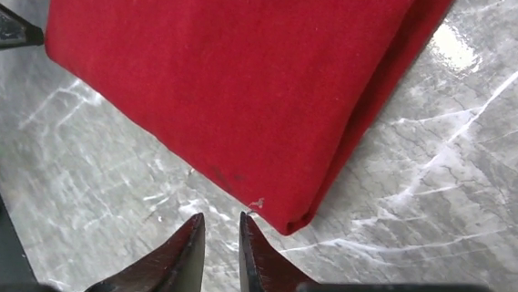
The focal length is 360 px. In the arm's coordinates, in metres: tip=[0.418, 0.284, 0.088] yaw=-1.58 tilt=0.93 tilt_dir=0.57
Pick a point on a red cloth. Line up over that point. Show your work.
Red cloth: pixel (259, 66)
Spot straight below the gripper: (272, 205)
Gap right in the picture ≈ -0.010 m
Gap up in the picture ≈ 0.069 m
Picture right, in the arm's axes = (cos(yaw), sin(yaw)) = (cos(-1.58), sin(-1.58)) = (-0.009, -1.000)
Picture up, in the arm's axes = (-sin(yaw), cos(yaw)) = (1.000, -0.009)
Move = gap right · picture right + gap up · picture up = -0.010 · (-0.009, -1.000) + 0.069 · (1.000, -0.009) = (0.069, 0.009) m
Target = tip + move = (0.418, 0.284) + (0.069, 0.009) = (0.487, 0.293) m
Distance to move = √(0.069² + 0.009²) = 0.070 m
Lined up to begin with (within 0.02 m)? 0.070 ≥ 0.02, so no
